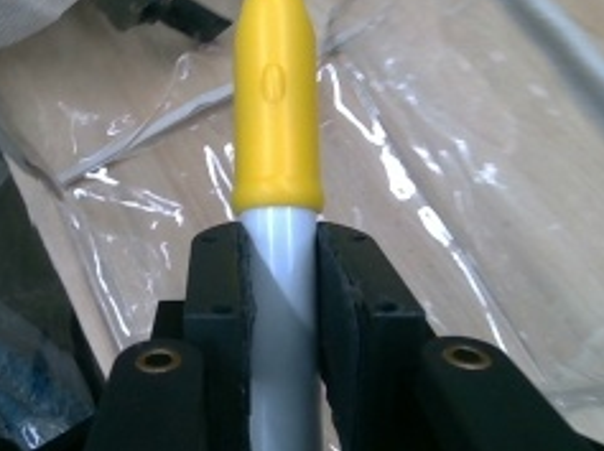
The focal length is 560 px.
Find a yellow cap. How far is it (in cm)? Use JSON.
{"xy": [279, 177], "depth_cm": 11.7}
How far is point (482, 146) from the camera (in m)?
0.32
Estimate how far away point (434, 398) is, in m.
0.07
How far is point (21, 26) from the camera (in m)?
0.18
